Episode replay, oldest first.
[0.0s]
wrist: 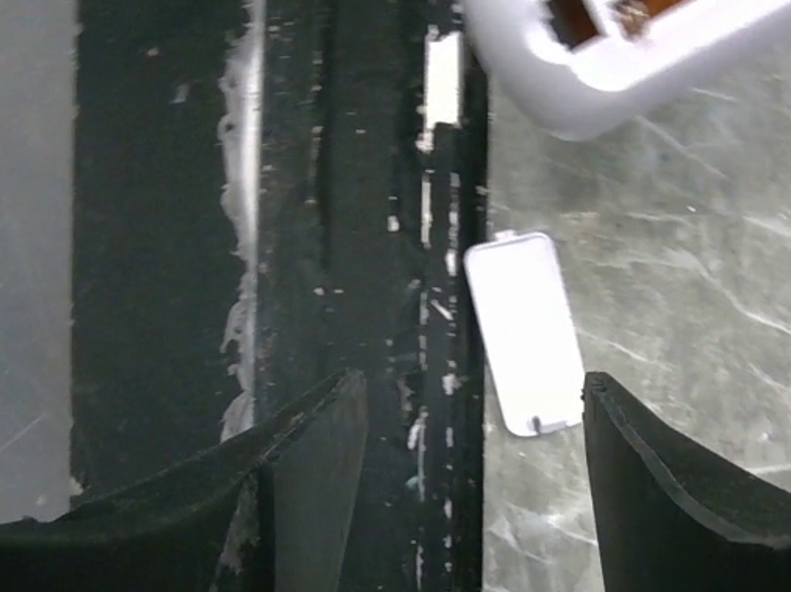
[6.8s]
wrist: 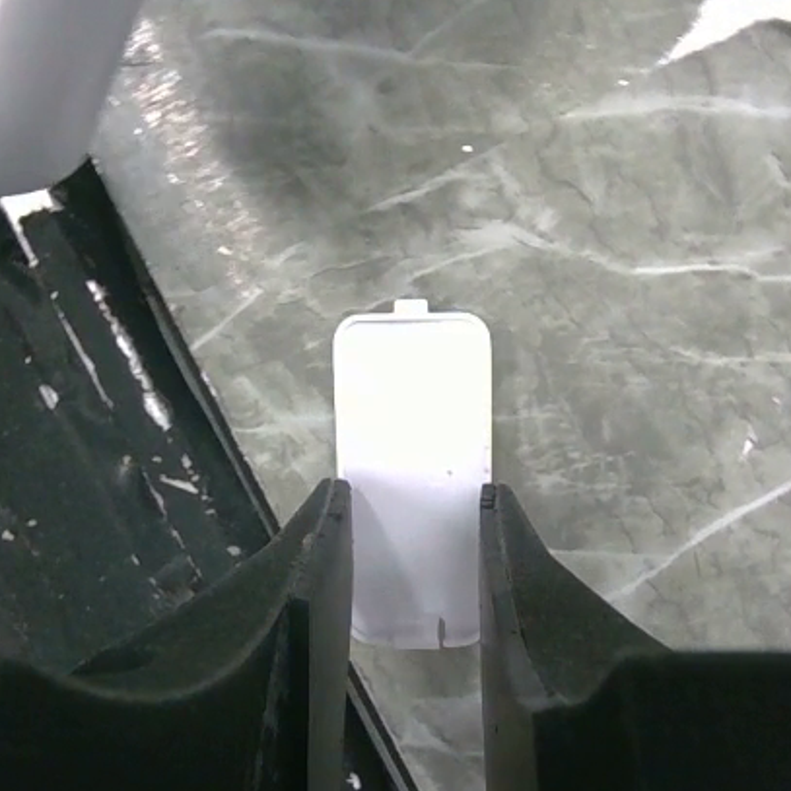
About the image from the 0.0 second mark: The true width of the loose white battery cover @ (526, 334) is 1.1 inches.
